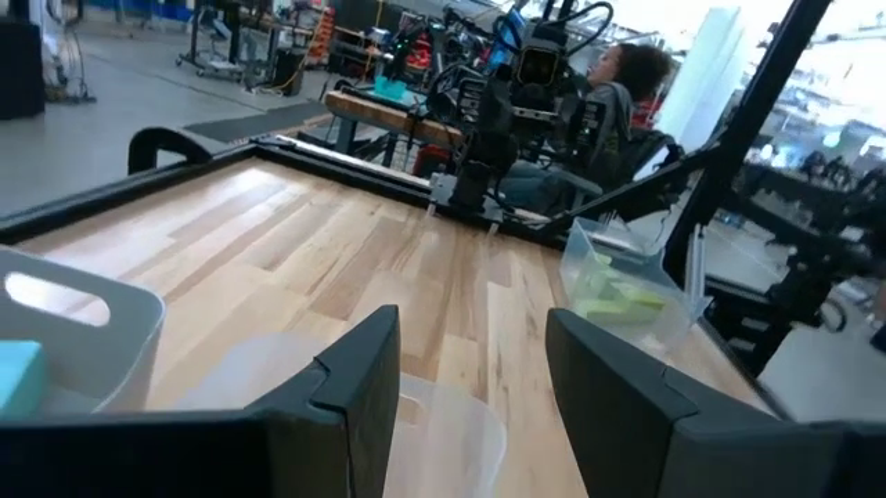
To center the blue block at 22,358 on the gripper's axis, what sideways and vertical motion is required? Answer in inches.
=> It's 8.7 in to the left and 2.7 in down in the gripper's frame.
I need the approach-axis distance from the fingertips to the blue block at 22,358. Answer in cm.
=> Approx. 9.2 cm.
